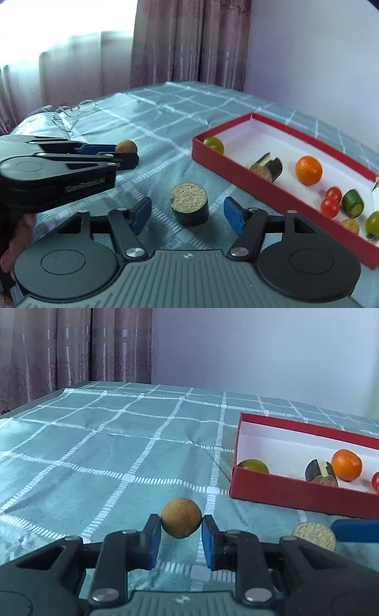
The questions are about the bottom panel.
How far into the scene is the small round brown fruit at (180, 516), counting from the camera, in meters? Close to 0.148 m.
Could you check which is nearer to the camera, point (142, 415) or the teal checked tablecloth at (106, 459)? The teal checked tablecloth at (106, 459) is nearer.
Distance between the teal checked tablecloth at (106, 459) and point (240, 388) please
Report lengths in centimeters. It's about 103.9 cm.
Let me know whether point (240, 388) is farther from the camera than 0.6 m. yes
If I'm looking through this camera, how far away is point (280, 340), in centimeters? 104.5 cm from the camera.
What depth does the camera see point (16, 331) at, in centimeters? I'd estimate 64.2 cm.
